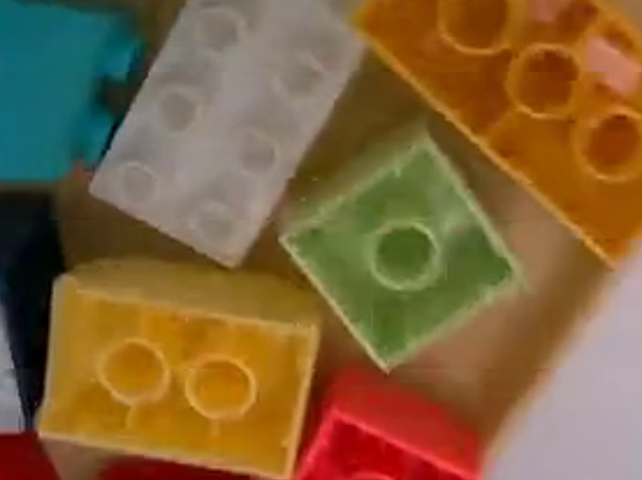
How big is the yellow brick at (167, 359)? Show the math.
Actual size: about 4.8 cm
Opposite edges: (50, 340), (310, 383)
Size in pixels = sqrt((310 - 50)^2 + (383 - 340)^2) = 264 px
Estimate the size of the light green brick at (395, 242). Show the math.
Actual size: about 3.4 cm
Opposite edges: (345, 172), (454, 325)
Size in pixels = sqrt((454 - 345)^2 + (325 - 172)^2) = 188 px
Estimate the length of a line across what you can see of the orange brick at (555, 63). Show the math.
Actual size: about 3.2 cm
Opposite edges: (475, 147), (611, 7)
Size in pixels = sqrt((611 - 475)^2 + (147 - 7)^2) = 195 px
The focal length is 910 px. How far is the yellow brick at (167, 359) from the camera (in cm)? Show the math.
Distance from the camera = focal length * actual size / size in pixels = 910 * 4.8 / 264 = 16.5 cm
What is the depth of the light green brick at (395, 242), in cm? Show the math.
Distance from the camera = focal length * actual size / size in pixels = 910 * 3.4 / 188 = 16.5 cm
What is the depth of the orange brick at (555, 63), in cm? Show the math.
Distance from the camera = focal length * actual size / size in pixels = 910 * 3.2 / 195 = 14.9 cm
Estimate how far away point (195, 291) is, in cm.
16.8
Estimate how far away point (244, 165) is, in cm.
16.7
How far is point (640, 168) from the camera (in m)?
0.159
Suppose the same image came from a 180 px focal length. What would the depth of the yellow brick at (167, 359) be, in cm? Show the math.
Distance from the camera = focal length * actual size / size in pixels = 180 * 4.8 / 264 = 3.3 cm
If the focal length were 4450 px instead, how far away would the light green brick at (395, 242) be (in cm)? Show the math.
Distance from the camera = focal length * actual size / size in pixels = 4450 * 3.4 / 188 = 80.5 cm
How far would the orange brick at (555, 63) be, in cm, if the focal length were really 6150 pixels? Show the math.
Distance from the camera = focal length * actual size / size in pixels = 6150 * 3.2 / 195 = 100.9 cm
